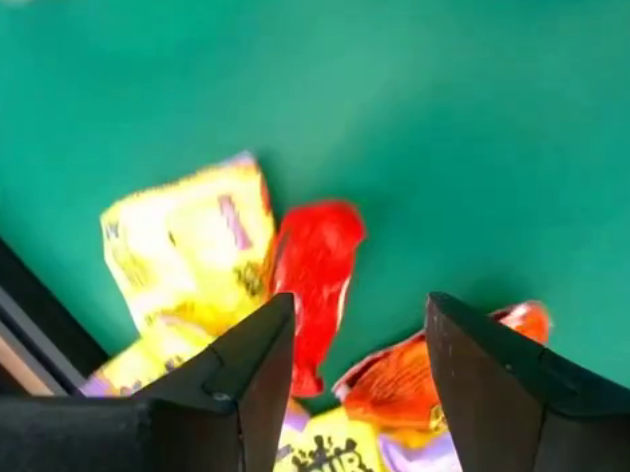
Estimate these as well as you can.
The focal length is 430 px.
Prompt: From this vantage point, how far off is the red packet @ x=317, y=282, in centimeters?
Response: 16.3

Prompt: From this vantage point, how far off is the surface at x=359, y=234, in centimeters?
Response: 15.7

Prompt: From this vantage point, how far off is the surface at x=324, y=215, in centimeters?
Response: 16.1

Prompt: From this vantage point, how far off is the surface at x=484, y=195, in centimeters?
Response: 16.6

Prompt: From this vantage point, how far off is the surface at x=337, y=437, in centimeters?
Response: 17.8

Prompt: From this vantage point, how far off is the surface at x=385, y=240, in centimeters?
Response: 17.5

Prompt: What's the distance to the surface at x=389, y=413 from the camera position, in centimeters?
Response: 16.7

